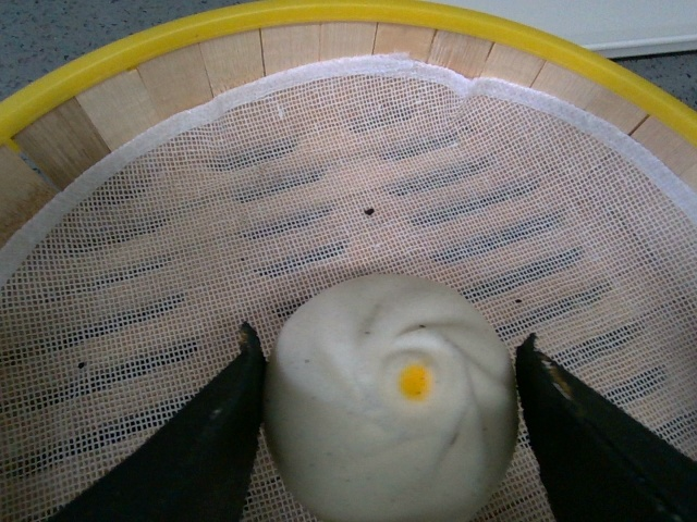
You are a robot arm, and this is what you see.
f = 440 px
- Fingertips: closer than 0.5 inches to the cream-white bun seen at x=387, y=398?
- no
